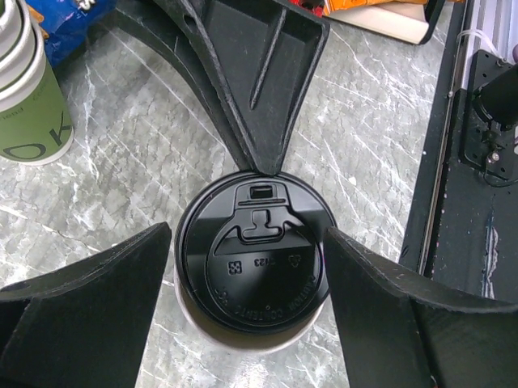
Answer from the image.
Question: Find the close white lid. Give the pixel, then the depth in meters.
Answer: Not in frame

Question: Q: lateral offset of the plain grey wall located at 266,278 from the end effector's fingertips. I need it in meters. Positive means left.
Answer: Plain grey wall not visible

